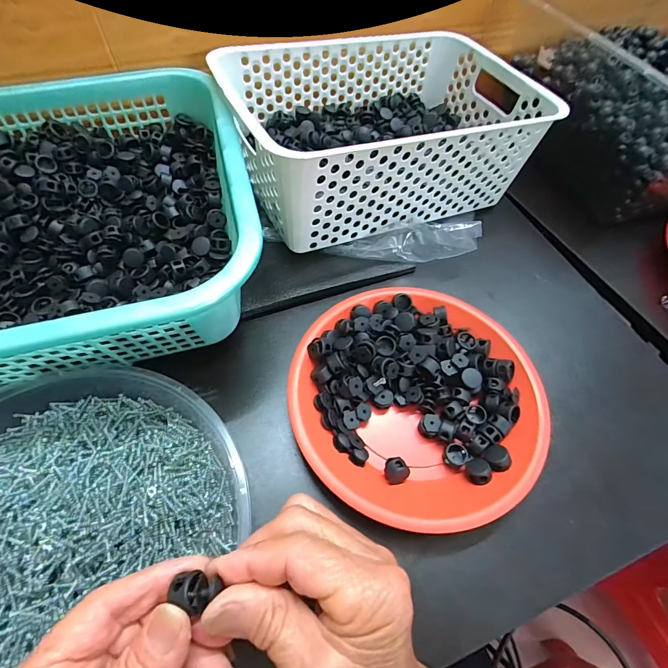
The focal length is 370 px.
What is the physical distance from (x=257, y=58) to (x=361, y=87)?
0.423 ft

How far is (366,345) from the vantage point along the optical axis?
291 millimetres

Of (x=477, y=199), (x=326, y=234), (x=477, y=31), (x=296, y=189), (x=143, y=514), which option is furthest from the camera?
(x=477, y=31)

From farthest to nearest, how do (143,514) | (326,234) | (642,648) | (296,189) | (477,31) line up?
1. (642,648)
2. (477,31)
3. (326,234)
4. (296,189)
5. (143,514)

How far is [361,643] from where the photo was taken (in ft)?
0.479

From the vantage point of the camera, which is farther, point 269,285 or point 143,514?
point 269,285

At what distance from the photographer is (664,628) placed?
0.683m

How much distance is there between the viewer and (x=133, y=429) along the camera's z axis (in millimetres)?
273

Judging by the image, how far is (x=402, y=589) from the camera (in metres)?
0.154

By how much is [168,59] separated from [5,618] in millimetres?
483

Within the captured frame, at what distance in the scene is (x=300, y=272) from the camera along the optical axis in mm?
369

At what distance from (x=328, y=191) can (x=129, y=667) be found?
0.312 metres

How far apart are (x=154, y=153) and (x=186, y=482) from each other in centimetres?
30.8

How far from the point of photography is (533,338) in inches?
13.47

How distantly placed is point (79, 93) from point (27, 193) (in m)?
0.107

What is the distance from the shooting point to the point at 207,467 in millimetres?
268

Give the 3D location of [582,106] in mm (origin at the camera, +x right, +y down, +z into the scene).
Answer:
(270, -247, 403)

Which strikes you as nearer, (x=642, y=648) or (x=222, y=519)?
(x=222, y=519)

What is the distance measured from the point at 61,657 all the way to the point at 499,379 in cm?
29.9

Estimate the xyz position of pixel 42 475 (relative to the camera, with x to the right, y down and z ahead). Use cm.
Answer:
(-18.6, 9.0, 23.6)

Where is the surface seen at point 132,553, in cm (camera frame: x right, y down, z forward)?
(-12.5, 13.6, 23.0)

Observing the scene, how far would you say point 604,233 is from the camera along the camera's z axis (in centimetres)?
45.3

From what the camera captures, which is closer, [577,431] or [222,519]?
[222,519]
